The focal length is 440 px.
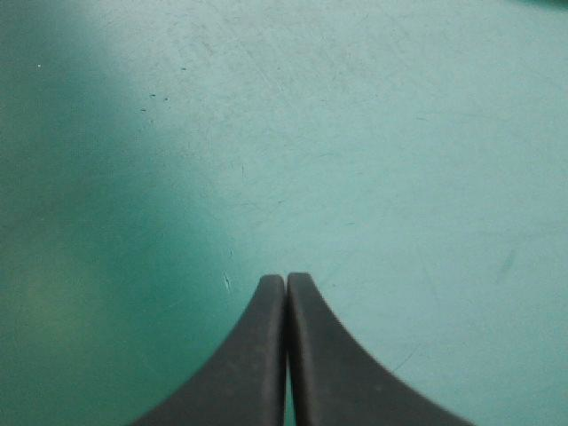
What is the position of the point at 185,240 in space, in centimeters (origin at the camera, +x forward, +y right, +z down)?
(24.7, -5.4, 2.7)

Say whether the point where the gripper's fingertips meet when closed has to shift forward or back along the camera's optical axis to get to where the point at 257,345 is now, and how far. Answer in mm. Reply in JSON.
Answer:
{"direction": "back", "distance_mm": 38}

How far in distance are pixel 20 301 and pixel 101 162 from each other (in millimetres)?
91

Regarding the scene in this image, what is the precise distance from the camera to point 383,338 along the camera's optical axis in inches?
8.18

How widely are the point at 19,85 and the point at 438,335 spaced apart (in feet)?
1.056

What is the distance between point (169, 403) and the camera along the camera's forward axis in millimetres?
64

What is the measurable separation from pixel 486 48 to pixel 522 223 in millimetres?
121

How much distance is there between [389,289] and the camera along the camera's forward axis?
0.218 m

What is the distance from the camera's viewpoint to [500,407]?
188 millimetres

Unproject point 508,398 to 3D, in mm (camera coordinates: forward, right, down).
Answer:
(189, 97, 88)

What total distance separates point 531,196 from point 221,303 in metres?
0.170

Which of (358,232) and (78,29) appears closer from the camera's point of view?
(358,232)

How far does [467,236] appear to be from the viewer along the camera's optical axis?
22.5cm

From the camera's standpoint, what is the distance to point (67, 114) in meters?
0.303

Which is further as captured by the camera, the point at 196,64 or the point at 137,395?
the point at 196,64

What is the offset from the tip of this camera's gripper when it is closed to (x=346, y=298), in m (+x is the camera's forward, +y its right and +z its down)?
(0.099, 0.031, 0.022)

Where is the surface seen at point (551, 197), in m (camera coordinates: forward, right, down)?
(0.229, 0.140, 0.003)

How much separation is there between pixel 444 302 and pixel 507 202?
0.065m

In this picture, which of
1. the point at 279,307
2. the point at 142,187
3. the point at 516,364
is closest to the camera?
the point at 279,307

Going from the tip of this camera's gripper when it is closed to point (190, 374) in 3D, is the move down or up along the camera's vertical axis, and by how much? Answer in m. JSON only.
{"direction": "down", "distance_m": 0.057}

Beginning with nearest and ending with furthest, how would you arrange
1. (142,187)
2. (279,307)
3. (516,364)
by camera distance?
(279,307), (516,364), (142,187)

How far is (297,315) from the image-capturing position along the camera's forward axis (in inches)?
3.65

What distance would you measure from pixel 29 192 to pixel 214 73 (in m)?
0.141

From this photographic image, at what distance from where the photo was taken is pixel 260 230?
0.243 metres

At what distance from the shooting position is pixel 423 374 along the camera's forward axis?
198 mm

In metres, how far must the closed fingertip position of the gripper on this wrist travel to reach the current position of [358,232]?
0.122

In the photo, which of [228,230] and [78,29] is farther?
[78,29]
